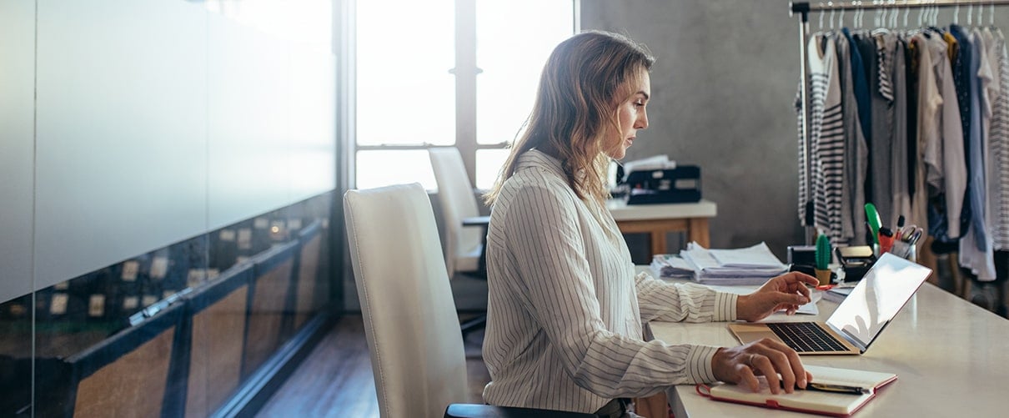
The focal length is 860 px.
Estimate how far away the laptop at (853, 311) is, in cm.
140.3
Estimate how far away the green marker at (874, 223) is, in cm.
197.8
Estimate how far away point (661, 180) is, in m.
3.77
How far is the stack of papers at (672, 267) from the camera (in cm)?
204.1
